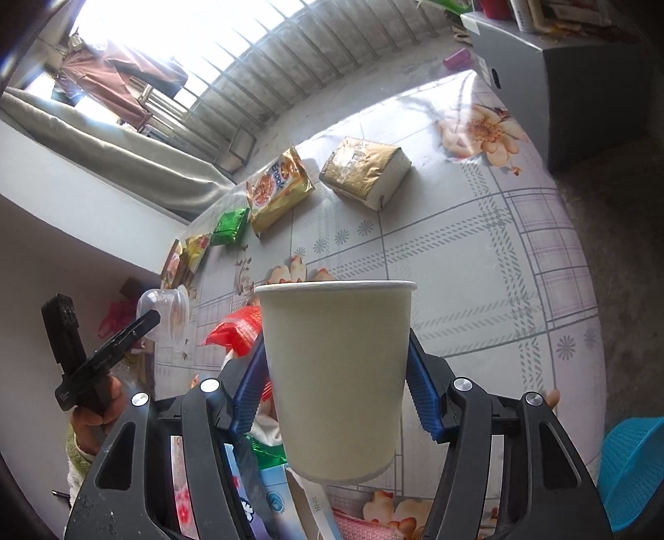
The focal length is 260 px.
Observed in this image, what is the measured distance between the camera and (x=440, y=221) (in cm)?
15.4

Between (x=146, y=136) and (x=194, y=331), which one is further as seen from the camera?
(x=146, y=136)

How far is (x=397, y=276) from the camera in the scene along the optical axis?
0.525 feet

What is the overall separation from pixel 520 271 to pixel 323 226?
15.7cm

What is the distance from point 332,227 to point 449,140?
12.1 centimetres

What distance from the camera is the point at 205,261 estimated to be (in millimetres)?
348

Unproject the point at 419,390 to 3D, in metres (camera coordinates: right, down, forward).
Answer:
(0.031, 0.045, 0.088)

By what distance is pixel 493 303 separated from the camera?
0.388 ft

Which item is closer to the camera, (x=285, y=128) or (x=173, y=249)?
(x=173, y=249)

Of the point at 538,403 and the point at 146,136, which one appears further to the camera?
the point at 146,136

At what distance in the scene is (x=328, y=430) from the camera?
0.08m

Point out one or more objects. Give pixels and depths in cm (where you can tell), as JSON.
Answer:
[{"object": "blue basket", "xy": [631, 470]}, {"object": "white paper cup", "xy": [336, 374], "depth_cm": 8.1}, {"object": "lid", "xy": [164, 314]}]

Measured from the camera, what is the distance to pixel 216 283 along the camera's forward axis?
0.994ft

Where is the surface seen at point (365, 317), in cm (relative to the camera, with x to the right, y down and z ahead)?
(0.9, 1.4, 8.2)

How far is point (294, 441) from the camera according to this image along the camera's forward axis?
0.09 meters

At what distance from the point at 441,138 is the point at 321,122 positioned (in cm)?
129.4

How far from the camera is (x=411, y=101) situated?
0.21 m

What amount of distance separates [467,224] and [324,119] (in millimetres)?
1379
